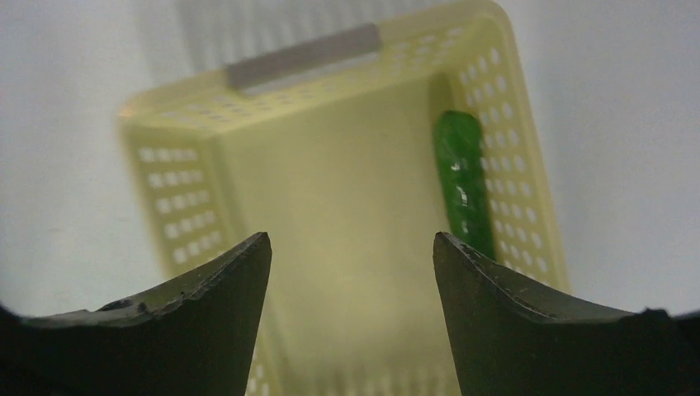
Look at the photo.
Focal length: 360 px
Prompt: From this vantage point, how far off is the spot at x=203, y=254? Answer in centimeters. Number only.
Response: 23

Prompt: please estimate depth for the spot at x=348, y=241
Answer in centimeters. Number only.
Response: 27

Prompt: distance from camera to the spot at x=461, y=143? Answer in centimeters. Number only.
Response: 23

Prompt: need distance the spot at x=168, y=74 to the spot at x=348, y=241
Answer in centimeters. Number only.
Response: 18

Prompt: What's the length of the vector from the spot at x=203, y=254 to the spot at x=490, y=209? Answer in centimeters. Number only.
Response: 20

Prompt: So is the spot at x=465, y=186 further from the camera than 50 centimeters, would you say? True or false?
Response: false

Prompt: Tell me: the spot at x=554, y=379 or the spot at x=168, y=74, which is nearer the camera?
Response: spot at x=554, y=379

